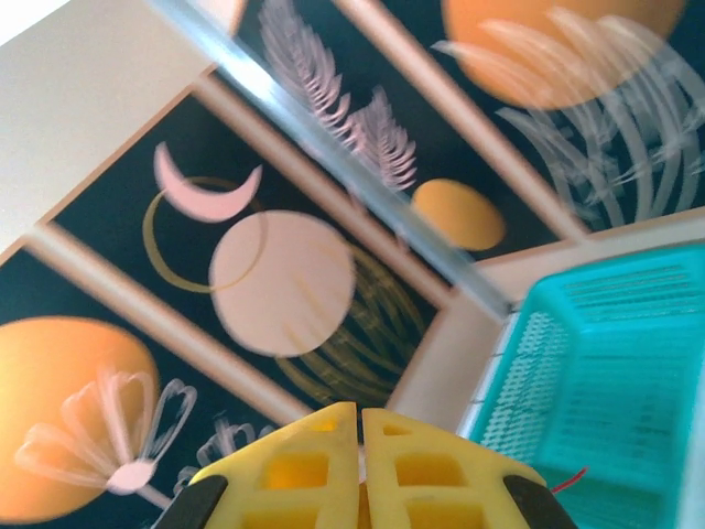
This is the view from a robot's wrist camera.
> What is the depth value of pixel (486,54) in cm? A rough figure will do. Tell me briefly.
It's 52 cm away.
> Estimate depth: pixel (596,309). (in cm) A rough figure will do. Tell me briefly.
Close to 66 cm.
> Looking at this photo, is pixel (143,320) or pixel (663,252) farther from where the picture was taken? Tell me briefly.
Pixel (143,320) is deeper.
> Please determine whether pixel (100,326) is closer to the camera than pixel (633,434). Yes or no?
no
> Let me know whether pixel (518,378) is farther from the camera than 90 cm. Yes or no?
no
